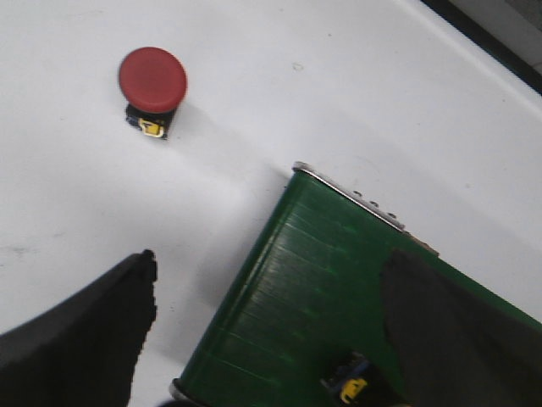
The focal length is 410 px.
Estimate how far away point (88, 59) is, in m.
0.305
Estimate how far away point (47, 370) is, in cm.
6.8
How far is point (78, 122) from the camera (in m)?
0.300
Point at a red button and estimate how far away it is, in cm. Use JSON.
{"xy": [151, 75], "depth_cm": 23.9}
